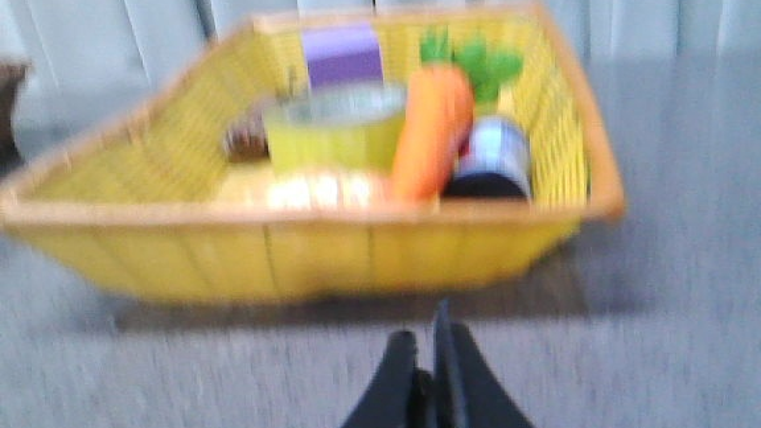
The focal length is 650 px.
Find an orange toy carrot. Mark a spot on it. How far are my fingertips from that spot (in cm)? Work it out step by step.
Where the fingertips would meet: pixel (435, 378), depth ~ 11.7 cm
Orange toy carrot: pixel (439, 110), depth ~ 35.3 cm
Ahead = object depth - fingertip depth = 35.3 - 11.7 = 23.6 cm
Right of the fingertips ~ 0.8 cm
Down from the fingertips ~ -8.1 cm
Straight-line distance = sqrt(ahead**2 + right**2 + down**2) = sqrt(23.6**2 + 0.8**2 + (-8.1)**2) = 25.0 cm
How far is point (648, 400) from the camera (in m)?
0.248
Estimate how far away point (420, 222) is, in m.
0.273
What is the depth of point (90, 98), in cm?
75.2
